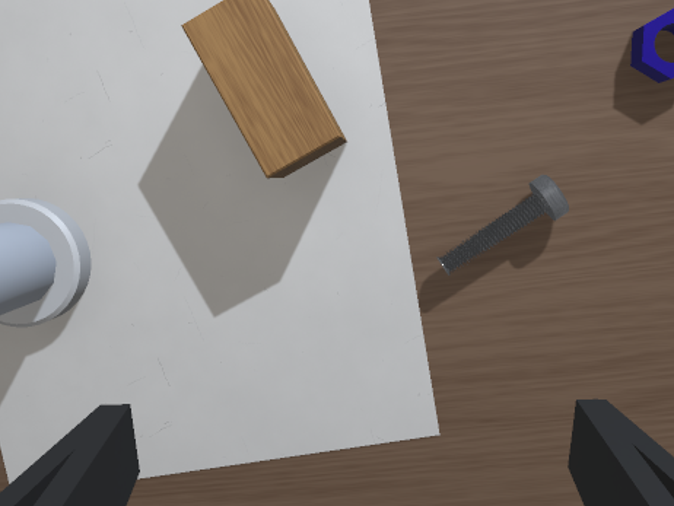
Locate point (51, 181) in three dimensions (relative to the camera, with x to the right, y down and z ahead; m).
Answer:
(-0.201, -0.051, 0.473)

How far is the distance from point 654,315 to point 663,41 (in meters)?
0.19

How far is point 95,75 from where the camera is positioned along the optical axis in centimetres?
46.2

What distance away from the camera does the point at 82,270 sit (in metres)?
0.47

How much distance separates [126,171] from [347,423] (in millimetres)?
239

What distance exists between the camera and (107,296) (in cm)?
48.0

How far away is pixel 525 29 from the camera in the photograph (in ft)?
1.43

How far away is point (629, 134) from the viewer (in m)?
0.44

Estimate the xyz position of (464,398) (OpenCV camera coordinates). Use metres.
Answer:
(0.092, 0.105, 0.470)

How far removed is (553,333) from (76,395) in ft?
1.14

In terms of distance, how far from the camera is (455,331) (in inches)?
18.30

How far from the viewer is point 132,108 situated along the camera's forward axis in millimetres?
462

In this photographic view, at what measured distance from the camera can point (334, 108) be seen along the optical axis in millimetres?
452
